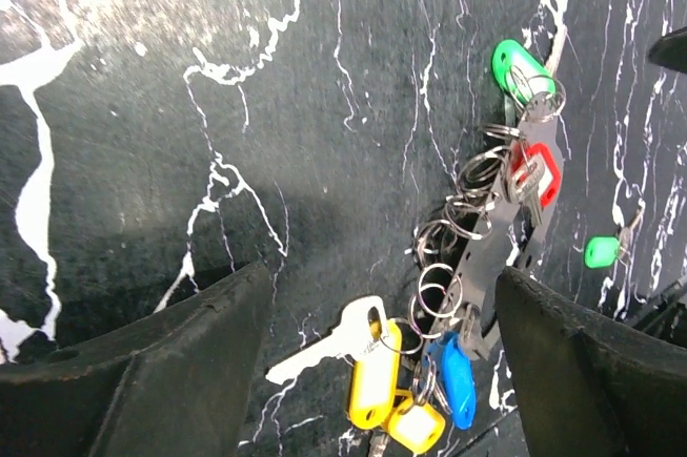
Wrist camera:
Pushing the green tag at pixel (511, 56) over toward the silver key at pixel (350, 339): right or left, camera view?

left

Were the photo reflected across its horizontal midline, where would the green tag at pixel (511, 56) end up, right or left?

right

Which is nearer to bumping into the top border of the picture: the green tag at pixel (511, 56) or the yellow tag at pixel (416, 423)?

the green tag

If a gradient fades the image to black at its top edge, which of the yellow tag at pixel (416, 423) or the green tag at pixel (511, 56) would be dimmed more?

the green tag

